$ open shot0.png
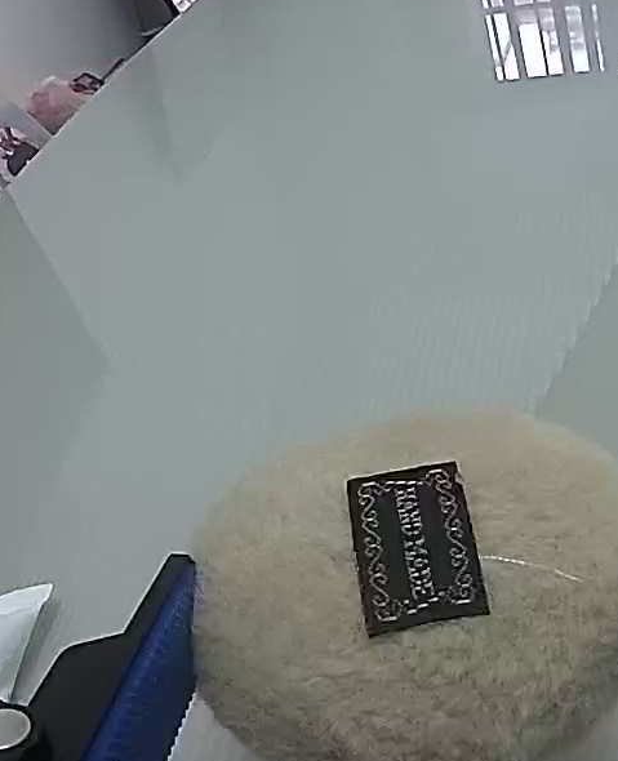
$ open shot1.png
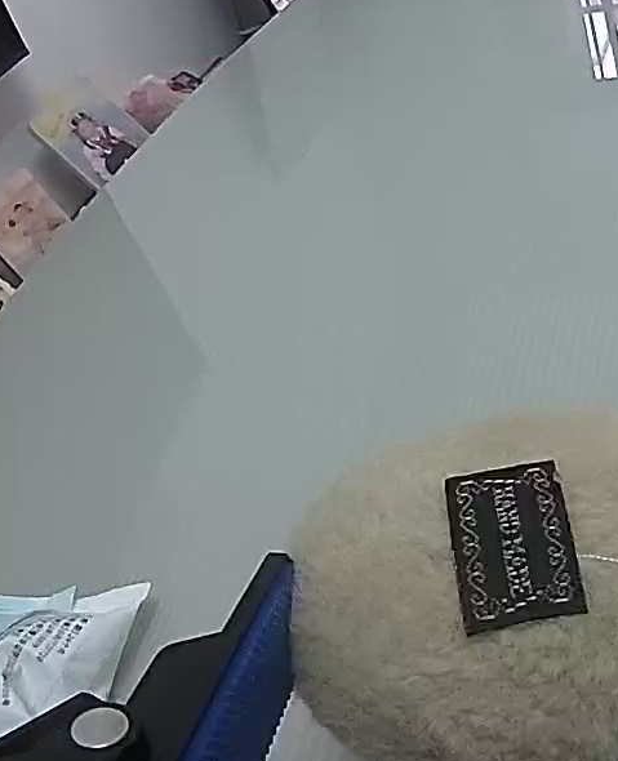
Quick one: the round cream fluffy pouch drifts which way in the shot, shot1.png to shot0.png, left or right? Left
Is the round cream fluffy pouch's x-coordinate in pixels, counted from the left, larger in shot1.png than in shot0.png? Yes
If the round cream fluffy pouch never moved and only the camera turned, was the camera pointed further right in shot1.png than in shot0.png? No
